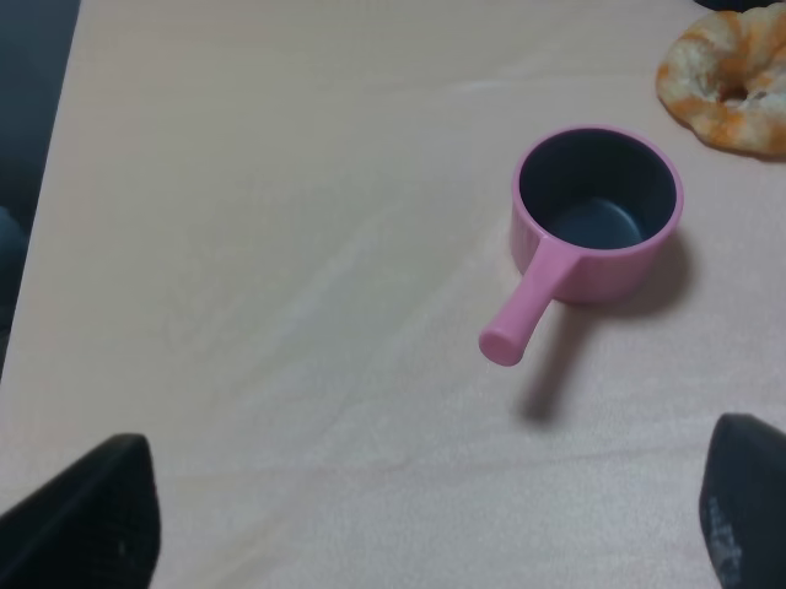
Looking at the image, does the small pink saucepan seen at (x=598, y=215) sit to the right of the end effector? yes
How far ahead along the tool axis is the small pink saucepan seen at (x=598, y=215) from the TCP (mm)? 323 mm
